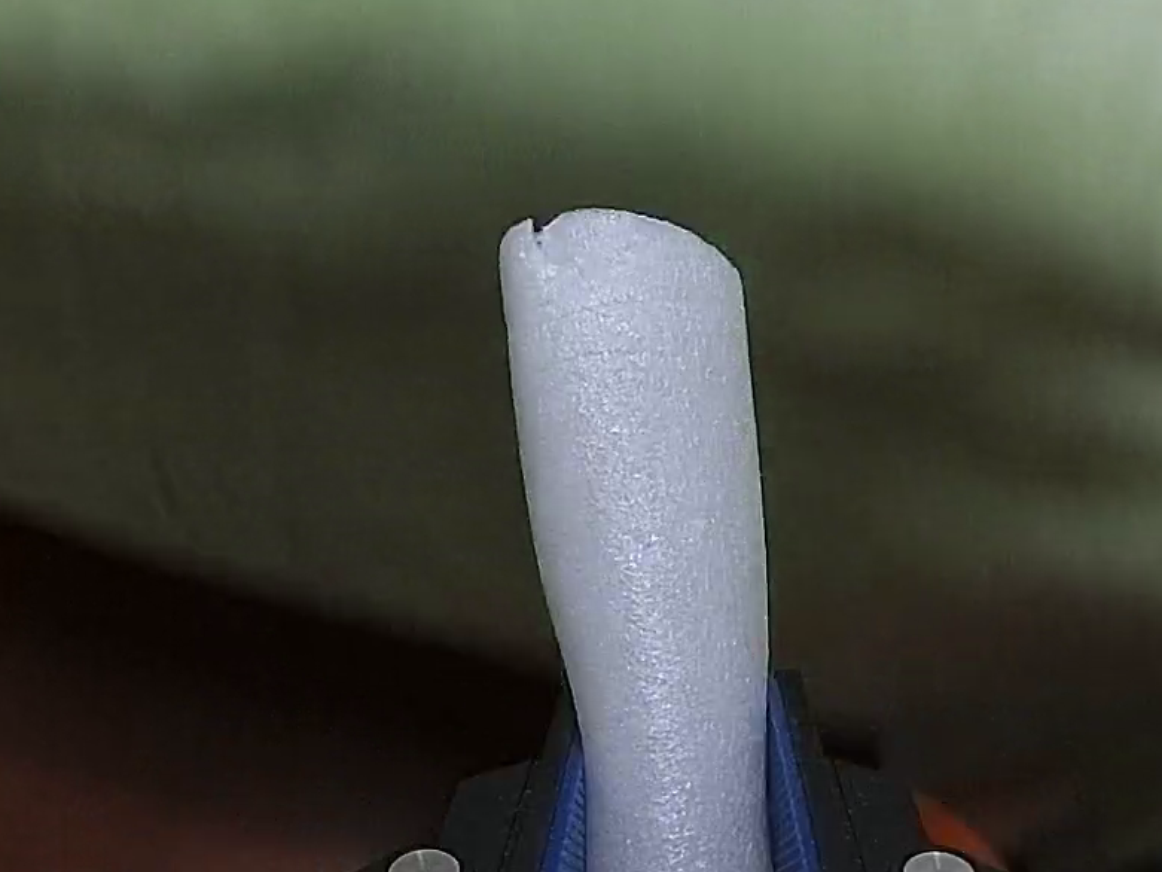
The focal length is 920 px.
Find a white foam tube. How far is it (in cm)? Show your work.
Location: (625, 313)
Opposite edges: (568, 674), (766, 653)
Apparent size = √((766 - 568)² + (674 - 653)²) = 199 px
Physical size ≈ 2.5 cm
Depth = focal length · physical size / apparent size = 920 · 2.5 / 199 = 11.6 cm
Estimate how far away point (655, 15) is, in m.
0.16
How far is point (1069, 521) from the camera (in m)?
0.22
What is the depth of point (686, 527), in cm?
11.3
